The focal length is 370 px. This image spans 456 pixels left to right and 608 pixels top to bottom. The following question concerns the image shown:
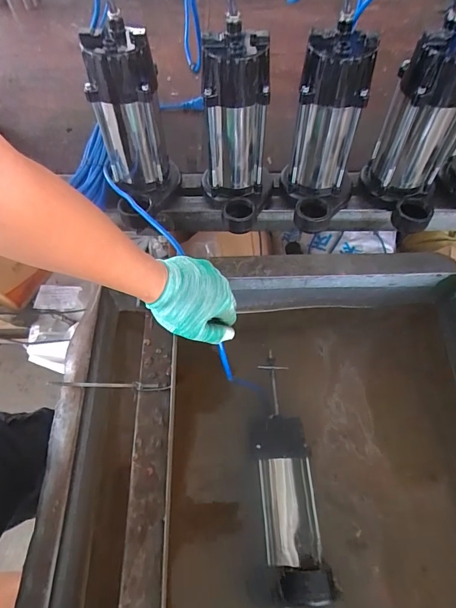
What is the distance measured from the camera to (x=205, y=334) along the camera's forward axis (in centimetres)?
45.5

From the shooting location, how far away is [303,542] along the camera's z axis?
471mm

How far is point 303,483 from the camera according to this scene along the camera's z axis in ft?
1.71

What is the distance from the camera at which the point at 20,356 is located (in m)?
1.29

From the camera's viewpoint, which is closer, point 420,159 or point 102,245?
point 102,245

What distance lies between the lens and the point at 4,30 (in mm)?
997

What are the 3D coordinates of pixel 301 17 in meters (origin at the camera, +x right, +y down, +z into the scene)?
(0.189, -0.741, 0.947)

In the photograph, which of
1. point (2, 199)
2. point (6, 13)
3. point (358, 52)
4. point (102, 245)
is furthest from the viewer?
point (6, 13)

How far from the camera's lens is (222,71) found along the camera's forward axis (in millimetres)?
457

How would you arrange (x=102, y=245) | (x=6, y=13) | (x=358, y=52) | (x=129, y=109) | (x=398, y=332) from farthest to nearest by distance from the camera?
(x=6, y=13) → (x=398, y=332) → (x=129, y=109) → (x=358, y=52) → (x=102, y=245)

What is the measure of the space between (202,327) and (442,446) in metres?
0.44

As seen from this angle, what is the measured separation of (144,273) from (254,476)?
38.1 centimetres

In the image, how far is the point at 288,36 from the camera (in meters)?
0.86

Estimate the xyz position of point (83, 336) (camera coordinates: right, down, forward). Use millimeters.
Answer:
(-200, 44, 503)

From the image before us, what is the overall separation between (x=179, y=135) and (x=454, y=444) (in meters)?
0.76

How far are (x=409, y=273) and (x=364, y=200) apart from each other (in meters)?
0.15

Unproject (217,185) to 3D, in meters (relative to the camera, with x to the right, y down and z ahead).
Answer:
(-0.017, -0.192, 0.595)

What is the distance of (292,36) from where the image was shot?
858 mm

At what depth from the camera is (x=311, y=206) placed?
1.883 ft

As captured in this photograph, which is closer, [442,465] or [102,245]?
[102,245]

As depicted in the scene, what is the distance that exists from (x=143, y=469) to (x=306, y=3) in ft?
4.03

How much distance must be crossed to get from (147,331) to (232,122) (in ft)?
1.04

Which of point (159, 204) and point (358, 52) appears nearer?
point (358, 52)
